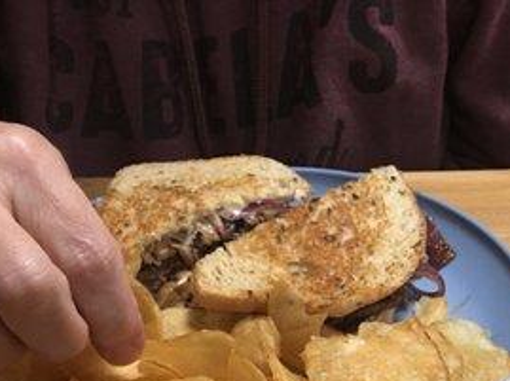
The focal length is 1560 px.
The image puts the grilled sandwich at x=327, y=251 at a depth of 678 millimetres.
From the lens, the point at x=501, y=8 is about 847 millimetres away.
In the real scene, the grilled sandwich at x=327, y=251 and the point at x=10, y=0 are separated by 234 millimetres, point to point.
Seen from the camera, the point at x=10, y=0 lies at a depth of 781 millimetres.
Relative to the camera, the point at x=139, y=72 sits at a depth of 822 millimetres.
The point at x=457, y=84 appears at a camera distance of 894 millimetres.
